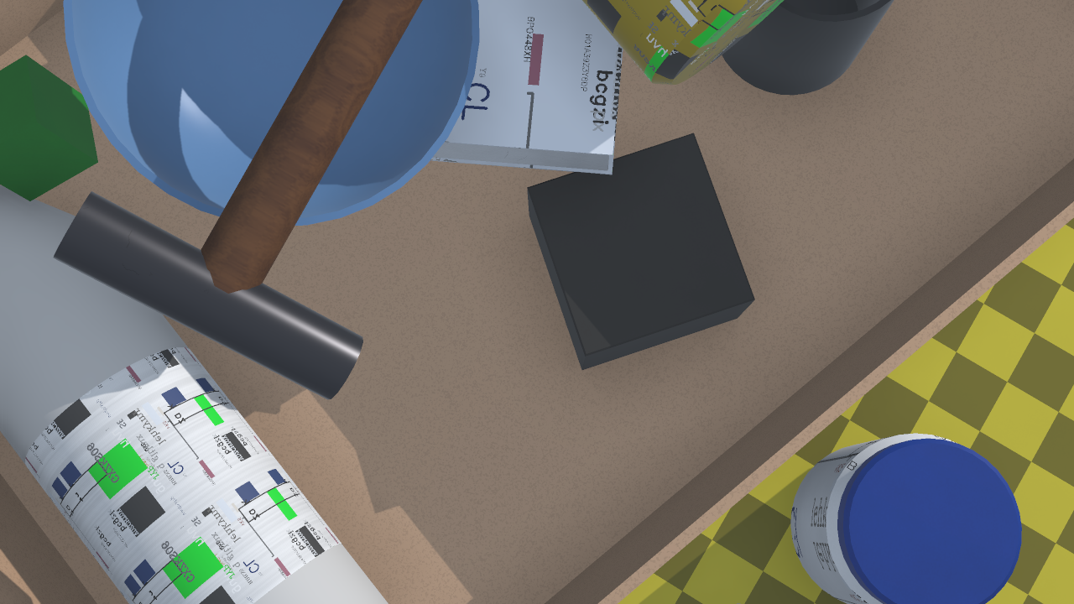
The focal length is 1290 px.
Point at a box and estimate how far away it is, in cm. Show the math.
Location: (638, 252)
Endpoints: (552, 280), (725, 220)
Span in the image = √((725 - 552)² + (280 - 220)²) = 183 px
Real span ≈ 8.4 cm
Depth = focal length · real span / span in the image = 1290 · 8.4 / 183 = 59.2 cm
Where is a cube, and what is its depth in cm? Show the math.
Location: (41, 130)
Endpoints: (49, 71), (49, 190)
Span in the image = 190 - 71 = 119 px
Real span ≈ 5.3 cm
Depth = focal length · real span / span in the image = 1290 · 5.3 / 119 = 57.5 cm
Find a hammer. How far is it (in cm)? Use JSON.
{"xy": [256, 219], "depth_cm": 46.0}
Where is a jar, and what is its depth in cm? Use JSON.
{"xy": [907, 523], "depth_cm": 52.2}
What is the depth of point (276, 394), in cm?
63.8
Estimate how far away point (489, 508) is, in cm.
62.8
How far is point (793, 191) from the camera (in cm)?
65.1
